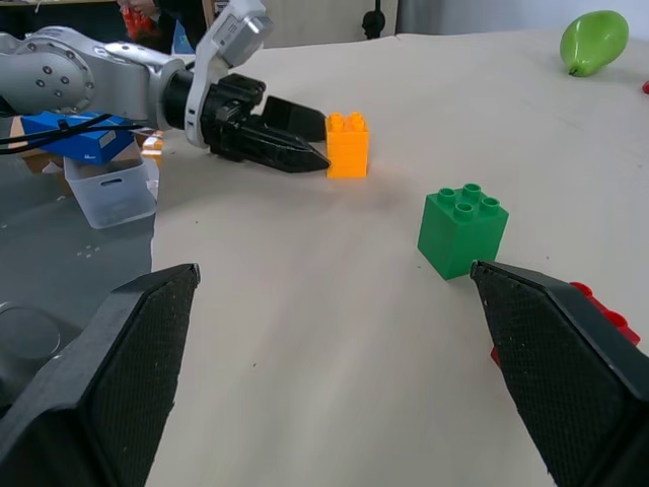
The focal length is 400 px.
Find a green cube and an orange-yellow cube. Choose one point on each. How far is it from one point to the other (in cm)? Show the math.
Green cube: pixel (464, 220), depth: about 20.2 cm
Orange-yellow cube: pixel (348, 134), depth: about 29.1 cm
Difference in the image plane: about 8.5 cm
Depth difference = 29.1 - 20.2 = 8.9 cm
Total distance = sqrt(difference in the image plane^2 + depth difference^2) = sqrt(8.5^2 + 8.9^2) = 12.3 cm
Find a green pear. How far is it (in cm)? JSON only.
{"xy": [593, 41], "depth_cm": 51.7}
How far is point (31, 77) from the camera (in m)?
0.288
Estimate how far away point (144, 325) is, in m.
0.071
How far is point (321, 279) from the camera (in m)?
0.226
